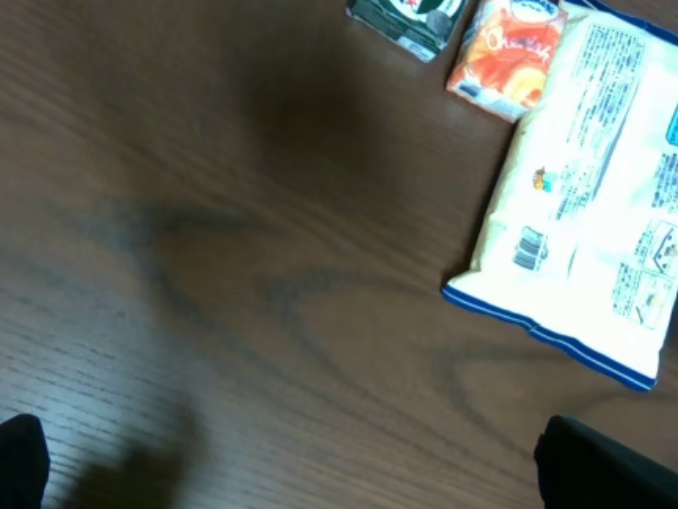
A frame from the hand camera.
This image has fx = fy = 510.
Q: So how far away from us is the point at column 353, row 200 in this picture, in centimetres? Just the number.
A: 31.1
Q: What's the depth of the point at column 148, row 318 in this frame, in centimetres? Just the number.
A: 26.7
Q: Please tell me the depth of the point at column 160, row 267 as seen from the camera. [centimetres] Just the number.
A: 27.1
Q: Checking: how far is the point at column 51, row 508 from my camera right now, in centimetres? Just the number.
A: 24.4
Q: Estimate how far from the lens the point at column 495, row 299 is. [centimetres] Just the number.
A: 31.0
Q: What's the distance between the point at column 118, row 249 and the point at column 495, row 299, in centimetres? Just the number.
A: 21.7
